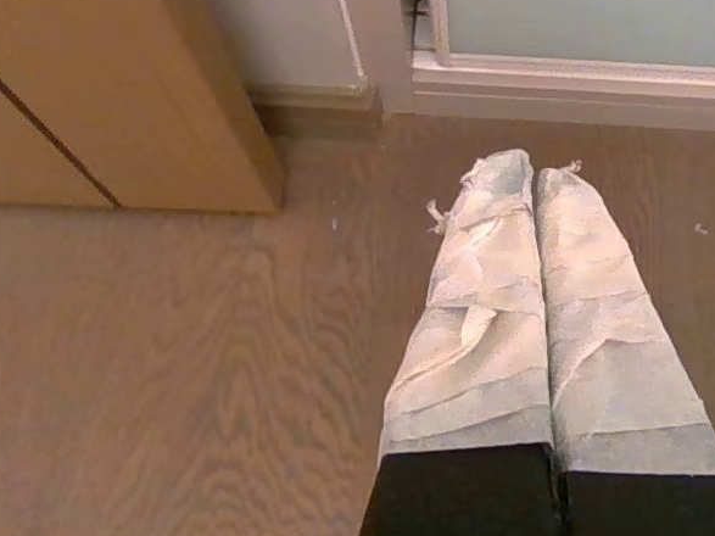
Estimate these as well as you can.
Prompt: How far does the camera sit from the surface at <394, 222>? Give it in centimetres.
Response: 78.0

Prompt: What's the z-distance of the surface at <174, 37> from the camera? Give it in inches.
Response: 20.1

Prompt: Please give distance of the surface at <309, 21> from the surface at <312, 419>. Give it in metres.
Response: 0.350

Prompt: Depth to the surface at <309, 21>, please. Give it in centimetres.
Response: 67.1

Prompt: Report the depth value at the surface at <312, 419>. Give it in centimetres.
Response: 72.5

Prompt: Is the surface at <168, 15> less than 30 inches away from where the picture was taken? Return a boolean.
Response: true

